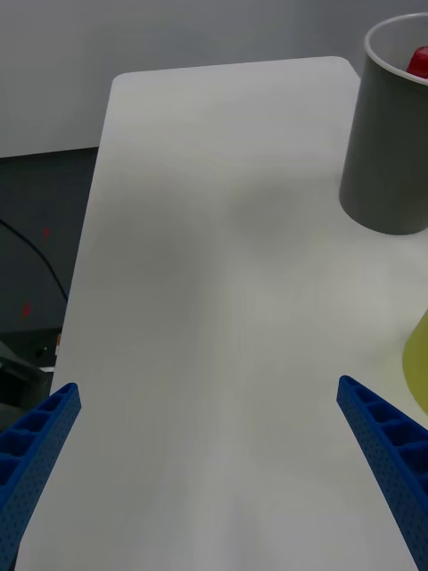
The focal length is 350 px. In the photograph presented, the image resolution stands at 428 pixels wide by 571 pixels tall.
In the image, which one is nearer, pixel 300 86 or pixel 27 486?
pixel 27 486

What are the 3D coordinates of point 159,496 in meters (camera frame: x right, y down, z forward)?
(-0.050, 0.202, 0.337)

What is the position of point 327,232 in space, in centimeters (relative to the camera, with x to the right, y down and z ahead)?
(18.0, -8.6, 53.8)

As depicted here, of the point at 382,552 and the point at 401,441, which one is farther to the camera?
the point at 382,552

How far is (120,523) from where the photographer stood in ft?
1.06

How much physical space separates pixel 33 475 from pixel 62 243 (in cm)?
161.5

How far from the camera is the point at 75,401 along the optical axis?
156 mm

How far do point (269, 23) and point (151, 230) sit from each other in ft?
5.24

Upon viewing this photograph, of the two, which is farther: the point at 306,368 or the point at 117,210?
the point at 117,210

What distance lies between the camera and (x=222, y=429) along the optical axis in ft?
1.22

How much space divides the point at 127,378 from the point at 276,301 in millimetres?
212

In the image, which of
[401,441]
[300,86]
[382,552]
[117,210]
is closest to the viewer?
[401,441]

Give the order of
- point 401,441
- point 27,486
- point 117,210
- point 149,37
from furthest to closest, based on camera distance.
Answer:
point 149,37
point 117,210
point 401,441
point 27,486

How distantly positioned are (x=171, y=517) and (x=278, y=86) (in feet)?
2.75

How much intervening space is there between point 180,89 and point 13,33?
3.889ft

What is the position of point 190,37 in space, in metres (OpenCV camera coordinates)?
(-0.092, -1.155, 1.592)

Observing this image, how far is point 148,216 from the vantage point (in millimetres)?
549

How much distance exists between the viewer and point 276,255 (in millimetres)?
512

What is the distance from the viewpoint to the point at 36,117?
1.75 metres

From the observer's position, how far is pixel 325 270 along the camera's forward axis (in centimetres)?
49.5

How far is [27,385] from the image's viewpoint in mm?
630

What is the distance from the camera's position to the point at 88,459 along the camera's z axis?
351 mm

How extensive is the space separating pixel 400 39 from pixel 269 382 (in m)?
0.48
